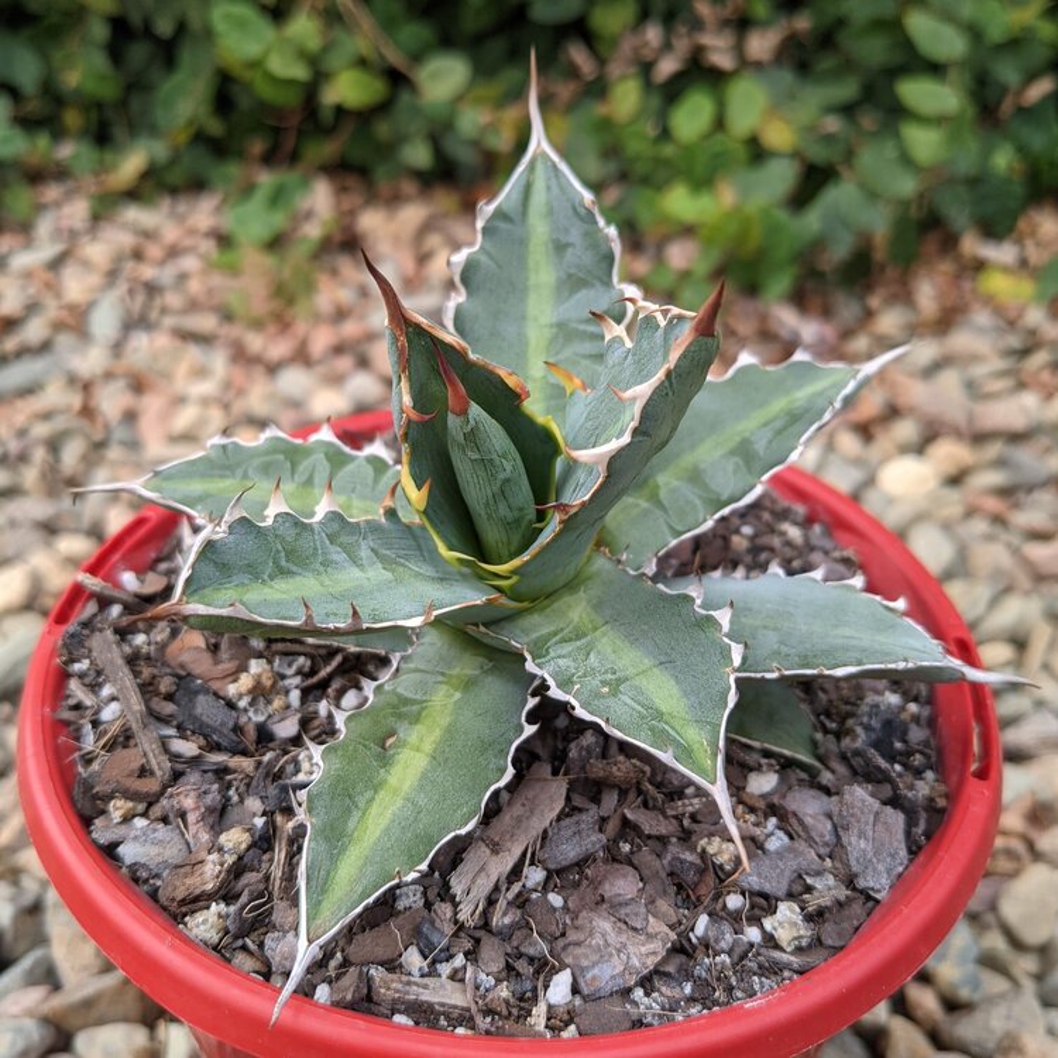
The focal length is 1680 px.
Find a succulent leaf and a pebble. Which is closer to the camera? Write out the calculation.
Succulent leaf: pixel (409, 775), depth ≈ 30.9 cm
Pebble: pixel (98, 1003), depth ≈ 38.5 cm
Depths: 30.9 < 38.5
Closer to the camera: succulent leaf
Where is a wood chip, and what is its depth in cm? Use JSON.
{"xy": [507, 840], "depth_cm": 32.7}
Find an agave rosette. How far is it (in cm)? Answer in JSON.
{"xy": [525, 543], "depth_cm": 31.9}
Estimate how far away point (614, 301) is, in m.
0.339
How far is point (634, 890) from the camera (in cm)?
32.5
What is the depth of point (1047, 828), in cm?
43.2
